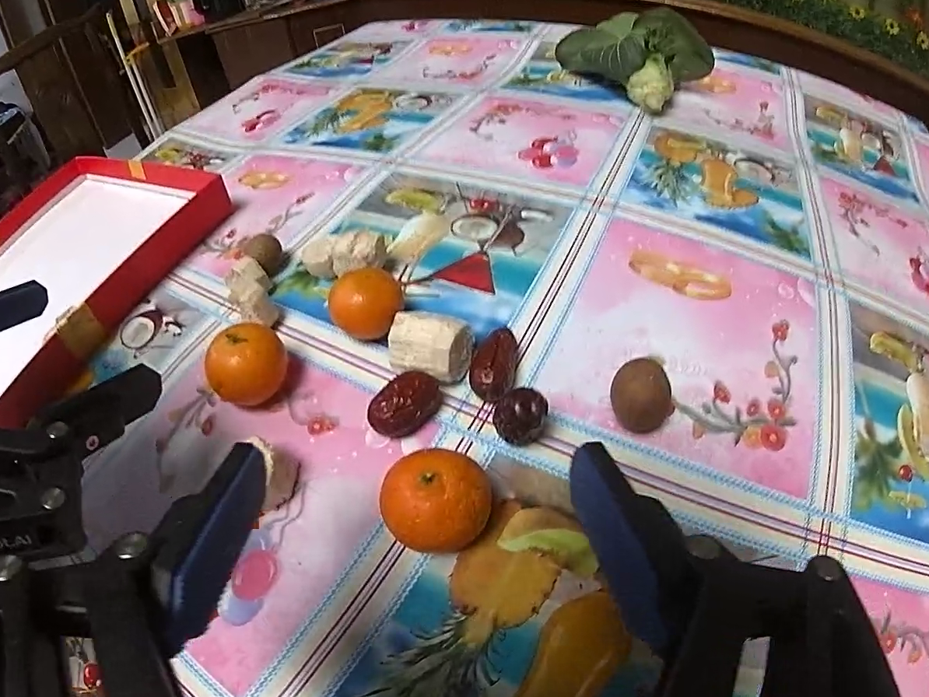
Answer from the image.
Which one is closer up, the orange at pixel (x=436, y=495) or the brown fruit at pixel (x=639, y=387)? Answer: orange
